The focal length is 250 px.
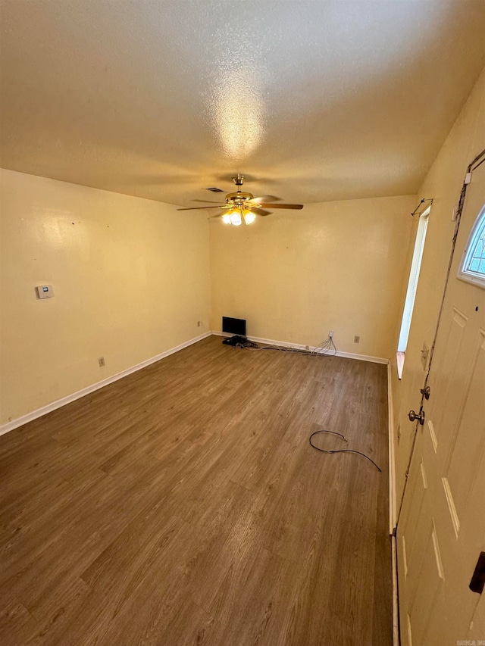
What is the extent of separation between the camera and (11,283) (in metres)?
2.36

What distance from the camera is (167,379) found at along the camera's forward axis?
3475 mm

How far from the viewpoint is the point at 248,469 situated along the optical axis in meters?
2.04

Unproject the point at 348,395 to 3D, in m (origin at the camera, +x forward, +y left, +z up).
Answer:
(3.11, -1.32, -0.90)

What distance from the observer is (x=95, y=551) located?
148 centimetres

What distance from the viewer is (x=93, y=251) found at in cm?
299

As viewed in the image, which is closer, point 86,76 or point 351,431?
point 86,76

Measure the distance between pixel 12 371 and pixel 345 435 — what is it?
331 centimetres

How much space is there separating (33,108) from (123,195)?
202cm

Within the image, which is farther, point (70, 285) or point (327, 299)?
point (327, 299)

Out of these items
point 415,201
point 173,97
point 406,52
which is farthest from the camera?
point 415,201

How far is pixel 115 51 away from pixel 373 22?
901 mm

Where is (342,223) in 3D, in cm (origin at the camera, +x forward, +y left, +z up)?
(381, -151, 152)

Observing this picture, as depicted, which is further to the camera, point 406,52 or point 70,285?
point 70,285

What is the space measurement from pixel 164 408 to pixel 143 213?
2.62 meters

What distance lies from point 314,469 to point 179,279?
11.2 feet

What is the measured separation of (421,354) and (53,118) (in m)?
2.53

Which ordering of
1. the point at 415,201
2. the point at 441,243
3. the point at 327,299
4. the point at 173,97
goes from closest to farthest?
1. the point at 173,97
2. the point at 441,243
3. the point at 415,201
4. the point at 327,299

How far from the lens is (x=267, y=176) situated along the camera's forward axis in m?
2.45

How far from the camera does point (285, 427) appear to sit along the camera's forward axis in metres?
2.54

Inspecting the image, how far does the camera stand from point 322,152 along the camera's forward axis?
183 cm

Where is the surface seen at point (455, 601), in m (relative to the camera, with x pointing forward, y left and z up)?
(0.64, -0.55, -0.71)

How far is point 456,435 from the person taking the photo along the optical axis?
785mm
